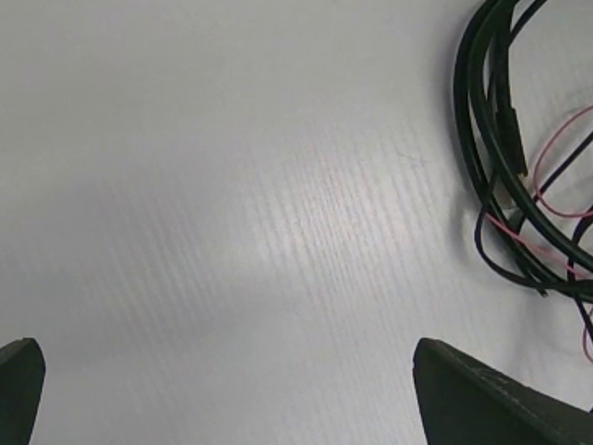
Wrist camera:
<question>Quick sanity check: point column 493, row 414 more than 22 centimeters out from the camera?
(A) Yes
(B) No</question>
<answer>B</answer>
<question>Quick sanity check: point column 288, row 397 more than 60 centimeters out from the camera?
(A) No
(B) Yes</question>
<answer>A</answer>
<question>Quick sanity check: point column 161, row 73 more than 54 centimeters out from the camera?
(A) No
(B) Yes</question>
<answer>A</answer>
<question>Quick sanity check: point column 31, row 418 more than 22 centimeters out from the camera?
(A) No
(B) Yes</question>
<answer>A</answer>
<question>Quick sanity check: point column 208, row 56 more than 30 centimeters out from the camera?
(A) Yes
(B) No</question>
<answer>B</answer>
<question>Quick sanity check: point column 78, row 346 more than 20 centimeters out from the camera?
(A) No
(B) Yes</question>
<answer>B</answer>
